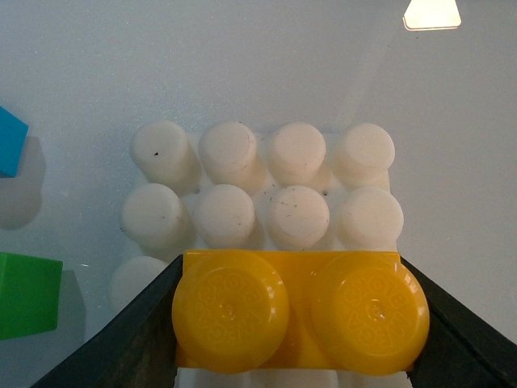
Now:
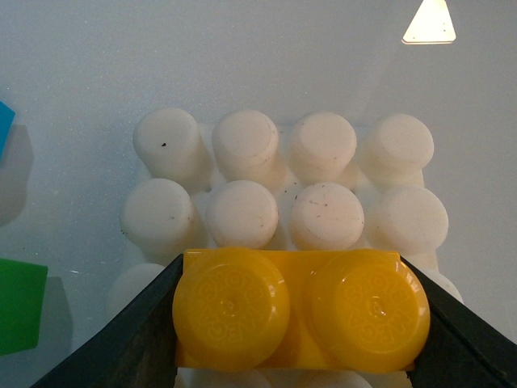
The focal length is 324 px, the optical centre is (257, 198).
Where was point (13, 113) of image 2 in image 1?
[26, 126]
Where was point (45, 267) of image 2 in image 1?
[60, 262]
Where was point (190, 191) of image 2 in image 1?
[181, 194]
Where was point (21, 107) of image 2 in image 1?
[33, 121]
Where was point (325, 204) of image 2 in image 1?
[295, 205]
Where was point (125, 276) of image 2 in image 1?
[125, 268]
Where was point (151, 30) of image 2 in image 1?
[147, 46]
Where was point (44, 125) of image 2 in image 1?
[54, 136]
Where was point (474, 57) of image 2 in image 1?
[444, 64]
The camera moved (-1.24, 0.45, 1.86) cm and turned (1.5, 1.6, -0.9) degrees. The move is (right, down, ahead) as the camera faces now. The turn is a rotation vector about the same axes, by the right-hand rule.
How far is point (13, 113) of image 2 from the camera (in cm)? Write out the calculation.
Same point in image 1: (26, 126)
Lens distortion: small
Corrected for the turn = (26, 126) rotated by (-1.5, -1.6, 0.9) degrees = (15, 130)
Disparity in y = 130 - 113 = 17 px
Pixels from centre = 130 - 198 = -68 px
Depth = (focal length × move down - pixels from centre × move ahead) / disparity = (324 × 0.45 - (-68) × 1.86) / 17 = (145.8 - (-126.48)) / 17 = 272.28 / 17 = 16.0 cm
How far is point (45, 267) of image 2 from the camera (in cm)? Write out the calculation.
Same point in image 1: (60, 262)
Lens distortion: small
Corrected for the turn = (60, 262) rotated by (-1.5, -1.6, 0.9) degrees = (45, 269)
Disparity in y = 269 - 267 = 2 px, too small to triangulate
Estimated depth ≈ 12.8 cm
